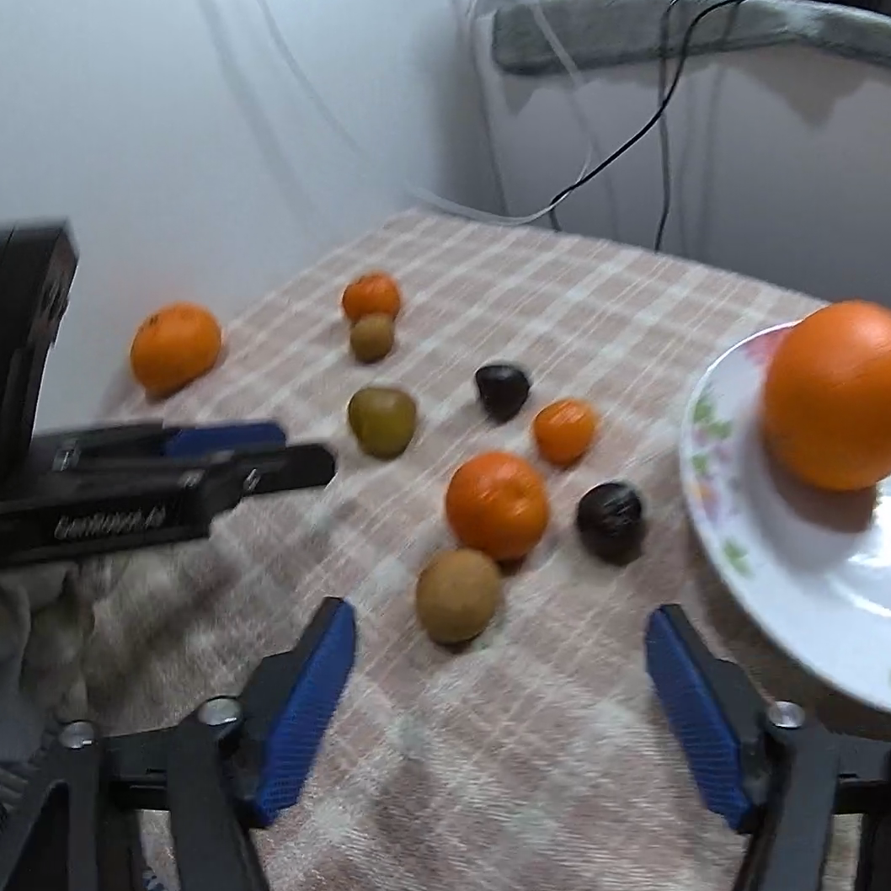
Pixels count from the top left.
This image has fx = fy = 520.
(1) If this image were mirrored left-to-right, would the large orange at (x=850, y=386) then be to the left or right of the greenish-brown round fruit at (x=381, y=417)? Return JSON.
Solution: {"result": "left"}
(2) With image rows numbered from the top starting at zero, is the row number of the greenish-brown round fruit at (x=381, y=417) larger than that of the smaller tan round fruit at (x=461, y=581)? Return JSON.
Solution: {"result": "no"}
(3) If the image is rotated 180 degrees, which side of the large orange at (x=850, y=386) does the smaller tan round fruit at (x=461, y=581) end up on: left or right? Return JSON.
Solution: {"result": "right"}
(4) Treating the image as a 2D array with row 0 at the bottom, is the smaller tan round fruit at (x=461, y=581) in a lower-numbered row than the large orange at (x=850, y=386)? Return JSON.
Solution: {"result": "yes"}
